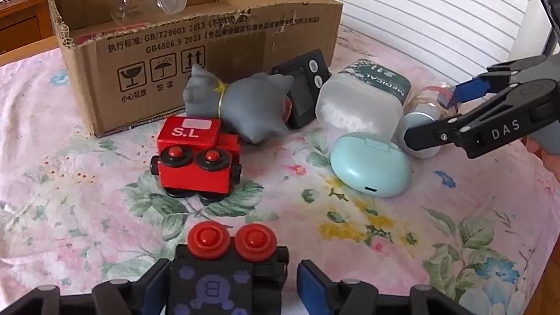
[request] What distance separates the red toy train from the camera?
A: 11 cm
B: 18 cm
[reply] B
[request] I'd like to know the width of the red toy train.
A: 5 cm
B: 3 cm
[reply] A
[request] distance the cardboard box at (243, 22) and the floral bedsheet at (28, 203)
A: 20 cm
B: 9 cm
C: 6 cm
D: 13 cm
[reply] A
